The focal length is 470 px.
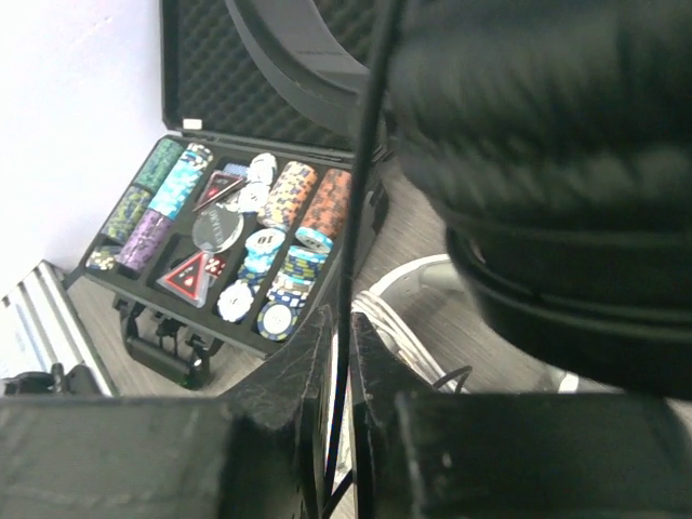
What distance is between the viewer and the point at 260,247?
461 millimetres

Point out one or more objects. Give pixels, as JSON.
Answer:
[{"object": "thin black cable", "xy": [360, 184]}]

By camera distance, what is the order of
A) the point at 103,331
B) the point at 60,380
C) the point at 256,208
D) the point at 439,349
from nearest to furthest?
the point at 439,349 < the point at 256,208 < the point at 60,380 < the point at 103,331

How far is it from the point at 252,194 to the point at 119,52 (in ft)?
0.937

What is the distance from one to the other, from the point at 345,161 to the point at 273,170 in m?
0.083

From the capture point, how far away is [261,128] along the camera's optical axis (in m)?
0.549

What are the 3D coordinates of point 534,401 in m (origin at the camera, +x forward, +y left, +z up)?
(0.035, -0.014, -0.011)

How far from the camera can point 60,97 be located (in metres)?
0.577

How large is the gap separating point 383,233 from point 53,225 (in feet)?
1.588

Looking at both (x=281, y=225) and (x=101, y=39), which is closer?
(x=281, y=225)

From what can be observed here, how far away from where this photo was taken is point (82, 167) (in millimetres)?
640

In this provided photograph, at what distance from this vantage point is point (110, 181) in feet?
2.223

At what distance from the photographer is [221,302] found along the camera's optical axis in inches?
18.02

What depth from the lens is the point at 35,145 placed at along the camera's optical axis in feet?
1.929

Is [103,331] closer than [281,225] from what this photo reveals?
No

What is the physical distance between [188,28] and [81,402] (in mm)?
645

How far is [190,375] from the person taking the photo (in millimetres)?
467

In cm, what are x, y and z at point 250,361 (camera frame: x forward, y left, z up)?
(47.6, 9.7, -10.4)
